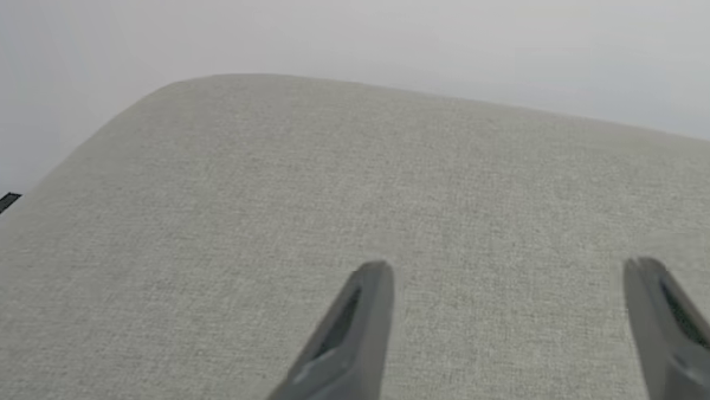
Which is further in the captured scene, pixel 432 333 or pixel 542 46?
pixel 542 46

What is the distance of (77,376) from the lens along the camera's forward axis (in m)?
0.275

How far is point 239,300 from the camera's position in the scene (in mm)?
304

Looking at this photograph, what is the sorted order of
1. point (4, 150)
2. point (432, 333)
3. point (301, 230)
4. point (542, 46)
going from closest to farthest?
point (432, 333)
point (301, 230)
point (542, 46)
point (4, 150)

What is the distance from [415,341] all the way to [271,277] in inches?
3.33

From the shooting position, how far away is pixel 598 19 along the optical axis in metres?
0.550

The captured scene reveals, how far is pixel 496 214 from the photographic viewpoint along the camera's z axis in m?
0.340

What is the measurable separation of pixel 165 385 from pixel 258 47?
45.9 centimetres

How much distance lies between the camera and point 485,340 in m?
0.269

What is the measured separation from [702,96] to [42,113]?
0.749 metres

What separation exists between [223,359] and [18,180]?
649mm

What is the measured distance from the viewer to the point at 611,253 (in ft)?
1.001

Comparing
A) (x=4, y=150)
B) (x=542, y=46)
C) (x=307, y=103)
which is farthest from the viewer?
(x=4, y=150)

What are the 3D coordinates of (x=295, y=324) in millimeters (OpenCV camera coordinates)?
(-27, 59, 288)

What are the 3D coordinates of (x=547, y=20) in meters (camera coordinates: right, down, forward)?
(0.194, -0.188, 0.564)

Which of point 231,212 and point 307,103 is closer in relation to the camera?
point 231,212

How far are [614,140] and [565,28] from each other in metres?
0.209

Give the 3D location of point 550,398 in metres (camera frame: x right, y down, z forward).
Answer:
(0.084, 0.088, 0.242)

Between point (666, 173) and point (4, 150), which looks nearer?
point (666, 173)

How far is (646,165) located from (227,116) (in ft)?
0.995

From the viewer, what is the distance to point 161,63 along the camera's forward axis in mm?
689

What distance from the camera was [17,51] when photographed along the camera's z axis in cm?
70.3

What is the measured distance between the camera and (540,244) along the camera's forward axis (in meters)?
0.316
